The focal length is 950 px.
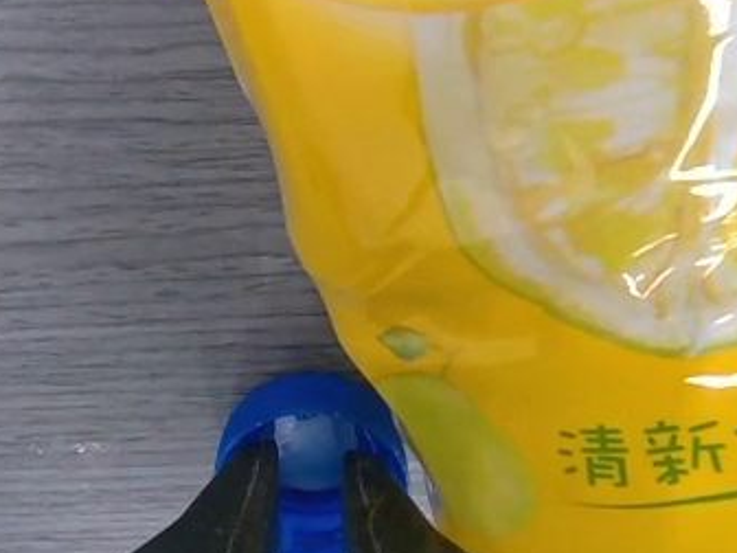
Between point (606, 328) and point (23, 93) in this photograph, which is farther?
point (23, 93)

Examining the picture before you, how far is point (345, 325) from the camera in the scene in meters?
0.102

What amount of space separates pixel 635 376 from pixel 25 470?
107mm

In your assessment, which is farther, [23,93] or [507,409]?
[23,93]

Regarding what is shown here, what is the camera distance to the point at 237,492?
0.119 m

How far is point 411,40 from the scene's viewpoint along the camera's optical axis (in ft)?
0.275

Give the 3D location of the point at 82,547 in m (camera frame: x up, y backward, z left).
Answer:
(-0.048, -0.163, 0.051)

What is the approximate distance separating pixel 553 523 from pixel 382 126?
4.6cm

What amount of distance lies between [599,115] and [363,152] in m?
0.021

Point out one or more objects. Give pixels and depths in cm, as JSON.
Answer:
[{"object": "yellow bottle", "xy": [707, 224], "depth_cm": 8.6}, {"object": "blue cap", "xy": [314, 422], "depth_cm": 14.2}]

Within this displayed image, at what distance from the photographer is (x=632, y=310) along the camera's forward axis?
0.293 feet

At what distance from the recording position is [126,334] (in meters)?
0.145

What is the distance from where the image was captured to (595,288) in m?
0.089

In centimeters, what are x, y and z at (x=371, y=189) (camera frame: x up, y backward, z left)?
(0.8, -9.1, 0.0)

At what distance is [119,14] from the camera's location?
12.5 centimetres

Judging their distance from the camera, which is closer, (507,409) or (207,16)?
(507,409)

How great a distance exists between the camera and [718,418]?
9.3 centimetres
